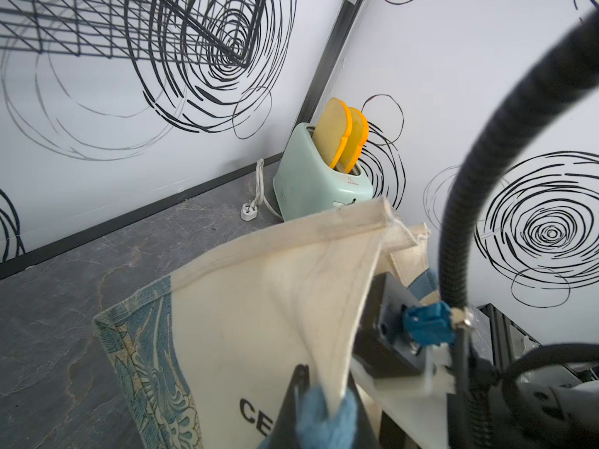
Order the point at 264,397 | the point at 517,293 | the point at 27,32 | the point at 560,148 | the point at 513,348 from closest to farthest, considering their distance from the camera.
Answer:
the point at 264,397, the point at 27,32, the point at 560,148, the point at 513,348, the point at 517,293

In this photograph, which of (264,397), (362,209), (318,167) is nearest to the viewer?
(362,209)

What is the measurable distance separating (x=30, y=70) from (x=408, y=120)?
65.4 cm

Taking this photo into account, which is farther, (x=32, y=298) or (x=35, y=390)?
(x=32, y=298)

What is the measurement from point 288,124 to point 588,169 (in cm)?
69.1

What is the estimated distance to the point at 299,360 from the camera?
0.108 metres

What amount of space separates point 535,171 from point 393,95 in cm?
36.1

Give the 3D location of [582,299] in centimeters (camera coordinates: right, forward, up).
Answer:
(69.8, 58.0, -17.3)

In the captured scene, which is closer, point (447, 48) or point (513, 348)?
point (447, 48)

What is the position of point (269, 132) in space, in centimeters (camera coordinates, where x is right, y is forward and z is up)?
(-7.5, 68.4, 22.3)

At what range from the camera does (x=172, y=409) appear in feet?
0.571

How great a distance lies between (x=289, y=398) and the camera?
0.074 metres

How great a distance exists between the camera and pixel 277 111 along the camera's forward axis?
0.656 m

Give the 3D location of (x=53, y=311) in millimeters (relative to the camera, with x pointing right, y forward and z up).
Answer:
(-282, 321, -94)

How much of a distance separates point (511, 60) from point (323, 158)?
0.426m

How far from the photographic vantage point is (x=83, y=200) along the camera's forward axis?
398mm

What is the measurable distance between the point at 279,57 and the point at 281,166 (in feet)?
0.681

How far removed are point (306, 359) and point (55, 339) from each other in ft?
1.136

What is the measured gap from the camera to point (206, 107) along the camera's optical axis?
0.477 m

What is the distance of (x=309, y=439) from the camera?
6.3 cm

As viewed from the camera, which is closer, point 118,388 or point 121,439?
point 121,439

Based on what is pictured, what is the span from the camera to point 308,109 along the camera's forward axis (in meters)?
0.742

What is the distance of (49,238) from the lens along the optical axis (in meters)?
0.386
